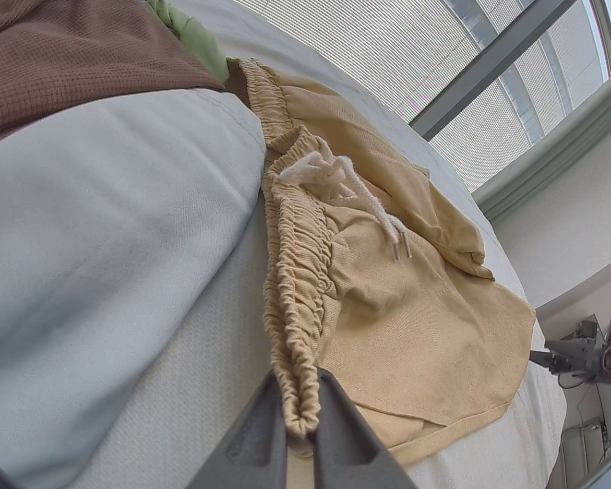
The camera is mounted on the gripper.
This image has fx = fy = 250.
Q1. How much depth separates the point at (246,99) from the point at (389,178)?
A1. 1.7 inches.

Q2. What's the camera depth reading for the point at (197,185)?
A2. 4.4 inches.

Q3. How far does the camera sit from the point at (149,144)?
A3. 3.5 inches.

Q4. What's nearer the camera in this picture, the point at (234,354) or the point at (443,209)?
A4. The point at (234,354).

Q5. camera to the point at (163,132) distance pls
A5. 3.8 inches.

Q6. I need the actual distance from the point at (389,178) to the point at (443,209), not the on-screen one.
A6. 3.9 inches.

